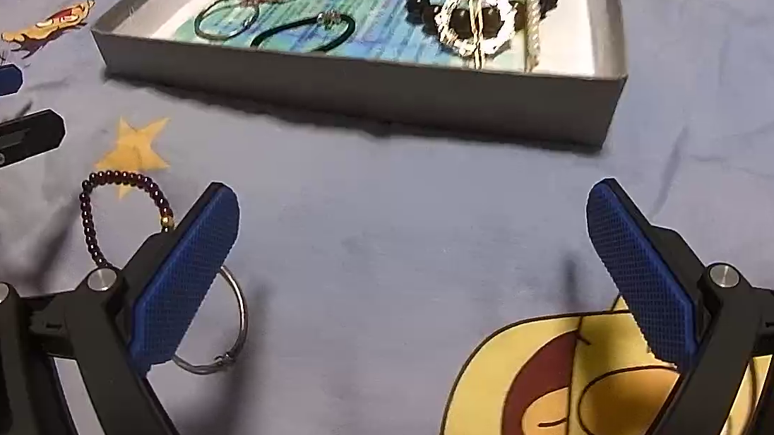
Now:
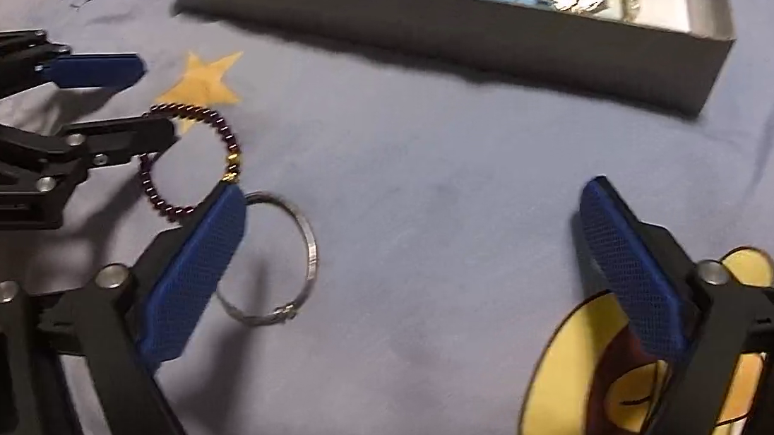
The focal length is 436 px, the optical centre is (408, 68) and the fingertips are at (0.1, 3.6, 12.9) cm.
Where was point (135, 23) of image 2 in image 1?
[70, 90]
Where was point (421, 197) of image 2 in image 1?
[337, 251]
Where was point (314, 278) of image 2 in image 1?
[246, 329]
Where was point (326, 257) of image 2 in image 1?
[255, 309]
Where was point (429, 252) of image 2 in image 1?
[346, 300]
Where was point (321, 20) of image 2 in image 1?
[239, 84]
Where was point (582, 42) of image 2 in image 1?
[480, 91]
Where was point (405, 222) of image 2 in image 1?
[323, 274]
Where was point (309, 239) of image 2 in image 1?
[239, 294]
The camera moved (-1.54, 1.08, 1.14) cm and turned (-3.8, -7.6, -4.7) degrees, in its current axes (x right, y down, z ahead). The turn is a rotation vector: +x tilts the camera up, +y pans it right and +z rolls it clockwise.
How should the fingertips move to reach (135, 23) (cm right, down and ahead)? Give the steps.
Same point in image 1: (70, 90)
Lens distortion: too large to triangulate
Depth ≈ 24.6 cm
Right of the camera ≈ -18.1 cm
Down from the camera ≈ -3.0 cm
Offset = (right, down, depth) - fingertips = (-18.1, -3.0, 24.6) - (0.1, 3.6, 12.9) = (-18.2, -6.6, 11.7) cm
Between the fingers? no
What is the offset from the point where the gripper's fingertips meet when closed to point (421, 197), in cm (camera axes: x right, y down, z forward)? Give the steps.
Same point in image 1: (337, 251)
Lens distortion: too large to triangulate
Depth ≈ 13.7 cm
Right of the camera = (x - centre x) × depth / focal length = (421 - 408) × 13.7 / 436 = 0.4 cm
Down from the camera = (y - centre y) × depth / focal length = (197 - 68) × 13.7 / 436 = 4.1 cm
Offset = (right, down, depth) - fingertips = (0.4, 4.1, 13.7) - (0.1, 3.6, 12.9) = (0.3, 0.5, 0.8) cm
Between the fingers? maybe
